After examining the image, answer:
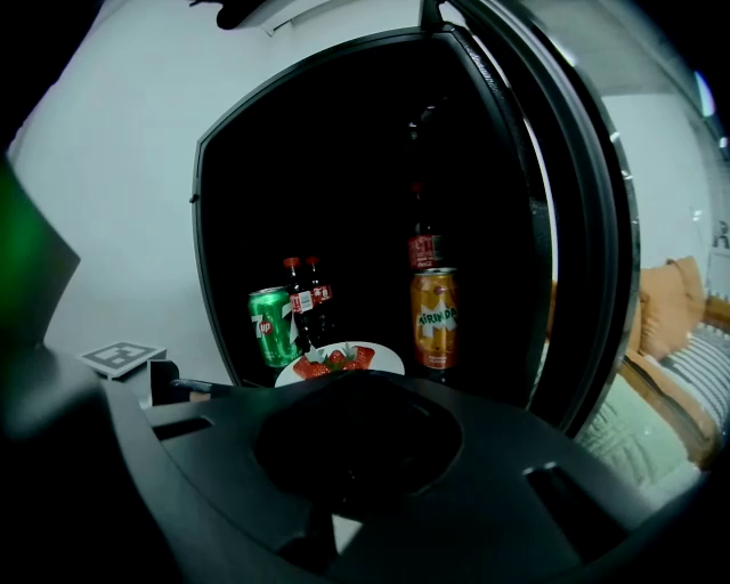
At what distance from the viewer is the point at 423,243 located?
21.9 cm

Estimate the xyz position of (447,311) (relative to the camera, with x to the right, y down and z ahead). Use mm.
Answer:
(82, 23, 163)

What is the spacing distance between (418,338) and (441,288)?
6.4cm

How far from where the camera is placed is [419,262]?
0.227m

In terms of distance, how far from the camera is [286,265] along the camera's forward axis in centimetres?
27.6

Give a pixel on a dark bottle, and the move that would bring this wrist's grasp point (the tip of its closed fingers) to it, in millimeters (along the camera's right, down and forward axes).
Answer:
(424, 234), offset (88, -129, 117)

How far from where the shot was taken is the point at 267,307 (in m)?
0.210

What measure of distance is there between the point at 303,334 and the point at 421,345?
0.629 ft

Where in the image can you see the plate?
(376,359)

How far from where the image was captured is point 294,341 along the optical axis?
0.775 feet

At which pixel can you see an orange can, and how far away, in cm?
(434, 318), 16.8 cm

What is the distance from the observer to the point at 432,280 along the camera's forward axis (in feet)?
0.547

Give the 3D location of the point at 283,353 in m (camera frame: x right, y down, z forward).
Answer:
(-0.115, 0.089, 0.221)

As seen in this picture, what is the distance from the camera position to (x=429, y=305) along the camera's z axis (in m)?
0.169

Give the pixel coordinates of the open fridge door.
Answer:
(576, 241)

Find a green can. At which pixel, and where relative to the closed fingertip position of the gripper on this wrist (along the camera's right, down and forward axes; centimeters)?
(270, 325), offset (-11.9, -0.5, 10.5)

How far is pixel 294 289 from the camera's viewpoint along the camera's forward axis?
27.5cm
